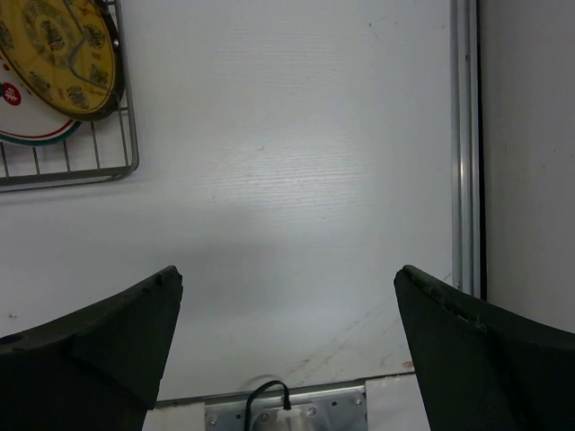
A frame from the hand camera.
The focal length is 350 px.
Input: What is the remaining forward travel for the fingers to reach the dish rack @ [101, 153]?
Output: Approx. 23.5 centimetres.
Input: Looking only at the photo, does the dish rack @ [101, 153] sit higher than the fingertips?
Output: Yes.
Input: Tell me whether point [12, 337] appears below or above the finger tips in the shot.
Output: Below.
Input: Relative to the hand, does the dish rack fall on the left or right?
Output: Left.
